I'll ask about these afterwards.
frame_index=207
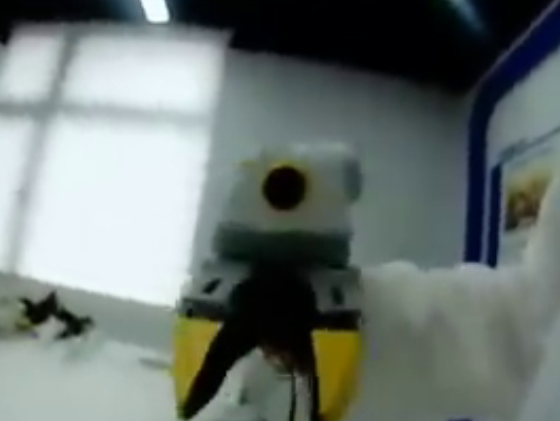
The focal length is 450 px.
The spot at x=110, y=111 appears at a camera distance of 2.7 m.
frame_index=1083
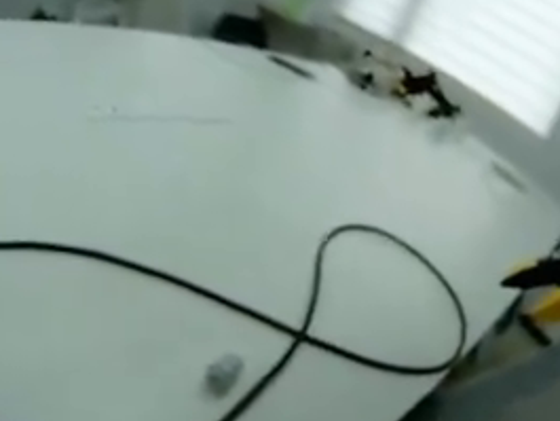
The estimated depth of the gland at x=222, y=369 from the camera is 0.3 m.
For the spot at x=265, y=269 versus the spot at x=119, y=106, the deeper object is the spot at x=119, y=106.
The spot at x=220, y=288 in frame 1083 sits 0.4 m from the camera.
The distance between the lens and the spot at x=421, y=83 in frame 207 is 2.9 m.
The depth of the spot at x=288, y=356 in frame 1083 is 0.4 m.
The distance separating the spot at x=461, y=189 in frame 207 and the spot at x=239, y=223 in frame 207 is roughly 2.8 m.
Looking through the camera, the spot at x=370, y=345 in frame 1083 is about 0.5 m away.
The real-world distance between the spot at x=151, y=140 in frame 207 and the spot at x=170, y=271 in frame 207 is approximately 0.8 m.
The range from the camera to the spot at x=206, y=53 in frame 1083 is 1.2 m.
